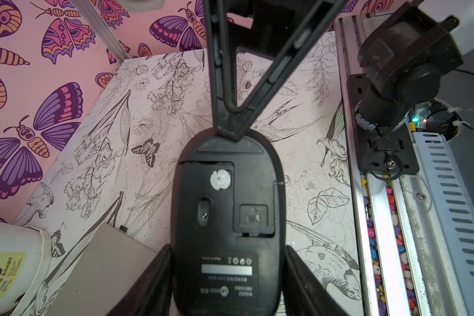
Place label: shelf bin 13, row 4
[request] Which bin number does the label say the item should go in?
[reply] Bin 13
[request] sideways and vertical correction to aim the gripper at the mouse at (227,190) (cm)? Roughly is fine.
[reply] left 0 / up 3
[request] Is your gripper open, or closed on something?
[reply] It is closed on a dark, rounded object.
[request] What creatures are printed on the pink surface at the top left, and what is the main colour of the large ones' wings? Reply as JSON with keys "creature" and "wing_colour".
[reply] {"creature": "butterflies or moths", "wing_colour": "purple"}
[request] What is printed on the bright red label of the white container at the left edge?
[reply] The label is yellow, not red.
